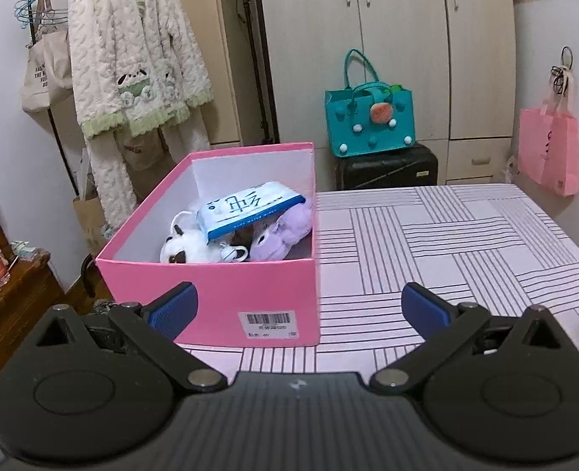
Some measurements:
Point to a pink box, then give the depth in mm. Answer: (224, 302), 265 millimetres
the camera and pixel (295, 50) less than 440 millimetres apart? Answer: No
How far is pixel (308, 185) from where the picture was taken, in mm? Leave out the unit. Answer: 505
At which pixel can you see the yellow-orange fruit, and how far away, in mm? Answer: No yellow-orange fruit in view
